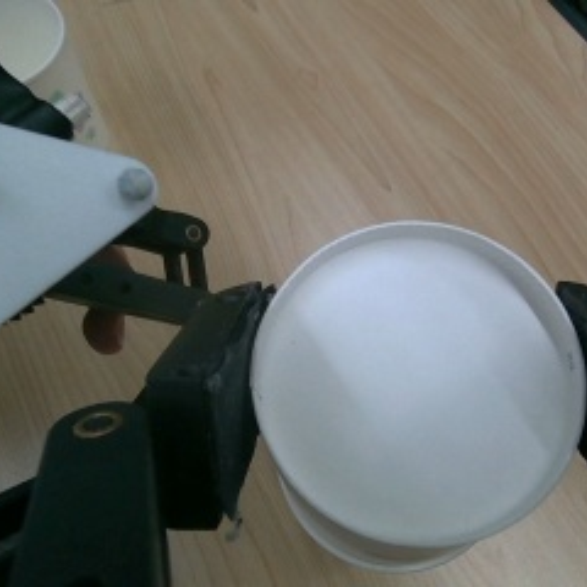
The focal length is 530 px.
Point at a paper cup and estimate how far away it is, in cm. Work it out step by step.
Position in the image: (419, 380)
Endpoints: (362, 230), (476, 539)
Size in pixels = √((476 − 362)² + (539 − 230)²) = 329 px
True size ≈ 5.1 cm
Distance from the camera = focal length × true size ÷ size in pixels = 530 × 5.1 ÷ 329 = 8.2 cm
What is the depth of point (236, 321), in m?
0.081
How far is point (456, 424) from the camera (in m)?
0.083
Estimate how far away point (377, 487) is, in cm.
7.9
